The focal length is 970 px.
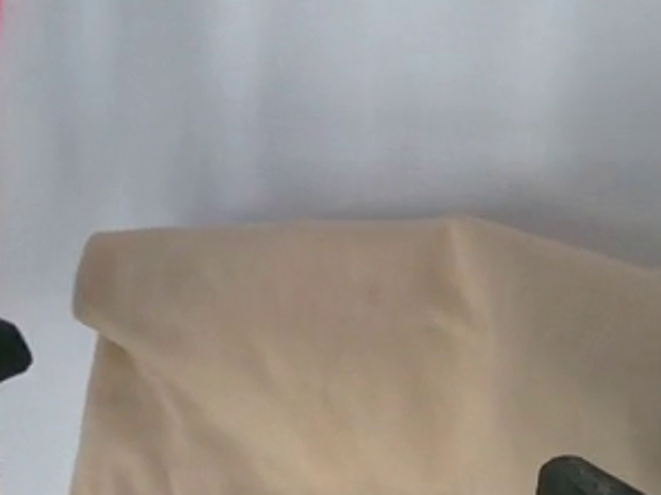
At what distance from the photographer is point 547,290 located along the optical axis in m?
0.239

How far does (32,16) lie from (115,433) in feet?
0.658

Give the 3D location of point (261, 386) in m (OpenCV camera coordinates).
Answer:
(-0.022, 0.043, 0.293)

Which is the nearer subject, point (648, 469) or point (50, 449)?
point (648, 469)

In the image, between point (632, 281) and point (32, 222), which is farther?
point (32, 222)

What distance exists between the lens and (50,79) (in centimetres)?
41.9

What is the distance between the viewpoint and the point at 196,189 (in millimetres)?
344

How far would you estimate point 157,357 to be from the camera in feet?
1.029

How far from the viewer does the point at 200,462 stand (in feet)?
1.013

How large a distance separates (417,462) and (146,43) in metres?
0.195

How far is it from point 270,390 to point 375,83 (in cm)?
9.5

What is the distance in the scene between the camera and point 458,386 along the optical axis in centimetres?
25.6

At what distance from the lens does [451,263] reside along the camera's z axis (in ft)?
0.855

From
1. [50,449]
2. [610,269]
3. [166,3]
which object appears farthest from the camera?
[50,449]

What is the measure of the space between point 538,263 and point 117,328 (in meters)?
0.147

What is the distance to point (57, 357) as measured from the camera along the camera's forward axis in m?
0.416

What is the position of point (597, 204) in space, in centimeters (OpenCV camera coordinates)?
(6.2, -0.9, 23.3)

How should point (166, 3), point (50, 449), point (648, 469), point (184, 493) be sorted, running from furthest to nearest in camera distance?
point (50, 449) > point (166, 3) > point (184, 493) > point (648, 469)

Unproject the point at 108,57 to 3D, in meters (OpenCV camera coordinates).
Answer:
(-0.087, -0.074, 0.386)

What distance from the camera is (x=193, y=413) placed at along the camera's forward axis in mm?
313

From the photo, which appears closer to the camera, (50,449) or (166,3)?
(166,3)

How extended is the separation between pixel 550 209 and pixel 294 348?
0.289 feet

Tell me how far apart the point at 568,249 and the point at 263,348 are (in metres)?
0.100
